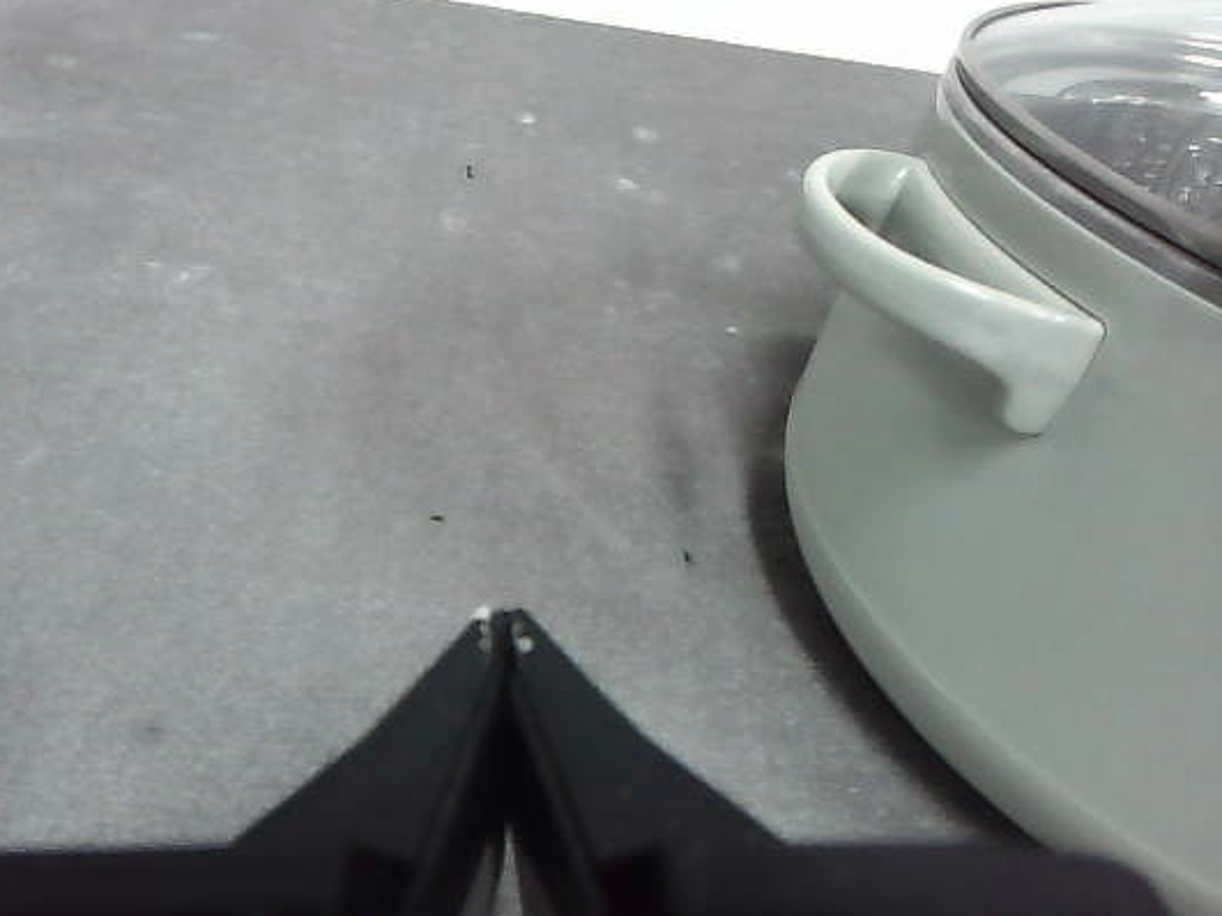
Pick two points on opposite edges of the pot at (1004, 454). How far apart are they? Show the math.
True span ≈ 19.4 cm
Edges: (1003, 12), (1003, 806)
Apparent span = 806 - 12 = 794 px
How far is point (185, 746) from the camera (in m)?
0.226
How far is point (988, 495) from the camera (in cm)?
20.2
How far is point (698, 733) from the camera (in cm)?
24.9
